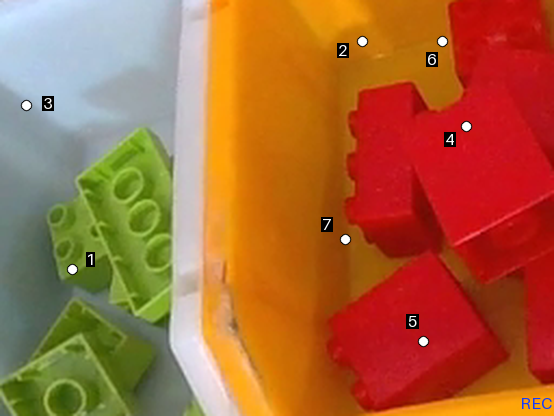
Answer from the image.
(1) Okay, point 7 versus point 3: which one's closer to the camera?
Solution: Point 7
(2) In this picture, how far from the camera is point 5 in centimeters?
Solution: Roughly 23.6 cm
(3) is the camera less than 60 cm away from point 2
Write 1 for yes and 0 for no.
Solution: 1
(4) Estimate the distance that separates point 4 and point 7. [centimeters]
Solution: Roughly 8.4 cm
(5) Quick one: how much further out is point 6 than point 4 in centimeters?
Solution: Roughly 8.6 cm
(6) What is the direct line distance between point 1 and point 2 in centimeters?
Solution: Roughly 13.8 cm
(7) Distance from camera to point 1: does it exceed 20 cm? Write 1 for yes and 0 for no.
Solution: 1
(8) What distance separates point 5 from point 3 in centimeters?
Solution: Roughly 19.9 cm
